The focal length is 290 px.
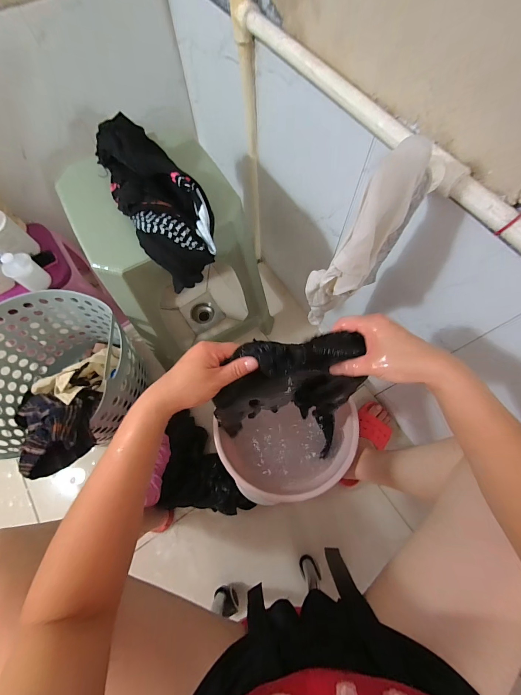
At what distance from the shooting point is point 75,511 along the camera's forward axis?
0.960 ft

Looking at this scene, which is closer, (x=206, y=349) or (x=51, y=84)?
(x=206, y=349)

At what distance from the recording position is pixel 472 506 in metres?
0.410

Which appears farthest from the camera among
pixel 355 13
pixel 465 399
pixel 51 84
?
pixel 51 84

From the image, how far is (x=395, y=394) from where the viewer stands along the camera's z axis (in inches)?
33.66

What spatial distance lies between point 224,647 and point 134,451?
31.9 cm

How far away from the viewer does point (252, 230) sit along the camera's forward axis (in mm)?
999

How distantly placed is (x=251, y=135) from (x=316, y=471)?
83.0cm

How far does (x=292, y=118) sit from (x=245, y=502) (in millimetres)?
845

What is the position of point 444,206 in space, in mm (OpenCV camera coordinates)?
(238, -183, 382)

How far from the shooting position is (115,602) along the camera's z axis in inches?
11.53

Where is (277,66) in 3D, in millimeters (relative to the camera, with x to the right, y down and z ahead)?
(29, -479, 502)

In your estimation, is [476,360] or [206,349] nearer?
[206,349]

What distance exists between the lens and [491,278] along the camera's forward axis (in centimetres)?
39.1

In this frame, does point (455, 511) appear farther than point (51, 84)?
No

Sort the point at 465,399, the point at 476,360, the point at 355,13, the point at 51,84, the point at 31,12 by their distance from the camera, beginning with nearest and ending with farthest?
the point at 465,399 → the point at 355,13 → the point at 476,360 → the point at 31,12 → the point at 51,84

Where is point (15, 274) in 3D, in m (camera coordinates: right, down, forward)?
(-0.577, -0.173, 0.693)

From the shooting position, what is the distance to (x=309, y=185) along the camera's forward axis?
0.613m

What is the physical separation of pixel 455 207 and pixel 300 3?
36.2 cm

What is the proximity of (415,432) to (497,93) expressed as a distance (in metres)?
0.757

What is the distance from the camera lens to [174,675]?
353mm

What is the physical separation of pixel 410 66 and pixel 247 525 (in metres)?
0.956

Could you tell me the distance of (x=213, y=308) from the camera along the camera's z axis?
106.1 centimetres
